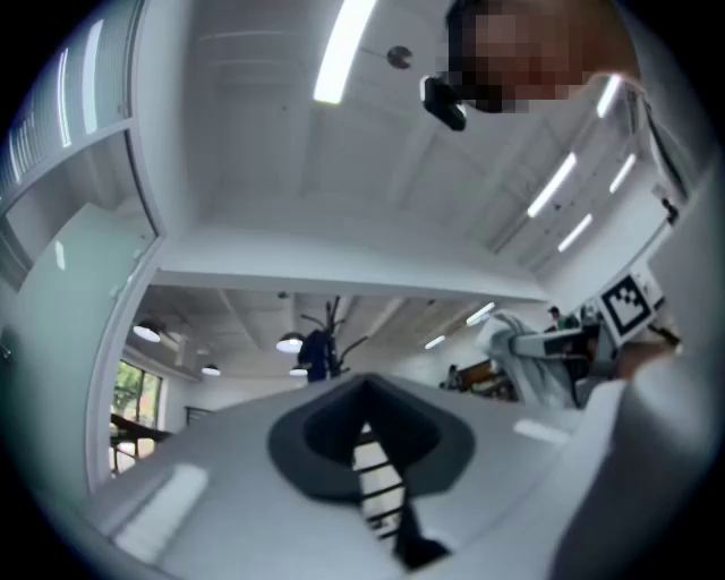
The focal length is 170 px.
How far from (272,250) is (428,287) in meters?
1.575

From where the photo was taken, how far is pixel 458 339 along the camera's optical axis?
5.677m

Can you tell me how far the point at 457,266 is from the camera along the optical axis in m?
2.279

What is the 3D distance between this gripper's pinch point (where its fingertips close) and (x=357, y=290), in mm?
1441

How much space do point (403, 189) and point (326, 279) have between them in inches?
74.84

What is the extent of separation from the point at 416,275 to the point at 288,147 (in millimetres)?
2086

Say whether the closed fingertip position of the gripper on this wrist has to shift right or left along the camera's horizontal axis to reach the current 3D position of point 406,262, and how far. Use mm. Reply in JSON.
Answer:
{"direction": "right", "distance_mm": 475}

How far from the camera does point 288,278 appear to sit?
125.4 centimetres

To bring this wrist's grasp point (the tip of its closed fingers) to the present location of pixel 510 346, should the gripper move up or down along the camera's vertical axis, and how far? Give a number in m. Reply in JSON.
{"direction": "down", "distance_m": 0.026}

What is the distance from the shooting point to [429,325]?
229.47 inches

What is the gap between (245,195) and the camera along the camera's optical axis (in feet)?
5.627

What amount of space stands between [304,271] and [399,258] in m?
1.072

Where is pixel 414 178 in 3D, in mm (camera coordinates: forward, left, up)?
(2159, -725, 1635)

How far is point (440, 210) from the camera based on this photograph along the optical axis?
263.2cm

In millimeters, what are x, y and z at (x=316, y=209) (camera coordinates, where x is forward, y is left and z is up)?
(1980, 592, 1032)

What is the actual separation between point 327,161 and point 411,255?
1.591 m

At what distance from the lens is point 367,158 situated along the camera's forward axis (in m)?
1.861

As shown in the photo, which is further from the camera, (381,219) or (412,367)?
(412,367)

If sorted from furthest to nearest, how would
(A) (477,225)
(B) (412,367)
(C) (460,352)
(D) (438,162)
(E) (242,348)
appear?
(B) (412,367)
(C) (460,352)
(E) (242,348)
(A) (477,225)
(D) (438,162)

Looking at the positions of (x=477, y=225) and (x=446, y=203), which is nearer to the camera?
(x=446, y=203)

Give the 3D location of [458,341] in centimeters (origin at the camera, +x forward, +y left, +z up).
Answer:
(564.3, -343.8, -184.2)

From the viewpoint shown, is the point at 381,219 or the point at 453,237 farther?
the point at 453,237

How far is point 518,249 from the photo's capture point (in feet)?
10.788

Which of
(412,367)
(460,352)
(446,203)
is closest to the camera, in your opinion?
(446,203)

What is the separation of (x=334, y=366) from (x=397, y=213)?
2.503 m

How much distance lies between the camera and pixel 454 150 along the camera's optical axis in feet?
5.980

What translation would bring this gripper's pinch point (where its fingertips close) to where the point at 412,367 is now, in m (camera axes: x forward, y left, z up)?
(6.371, -1.987, -3.069)
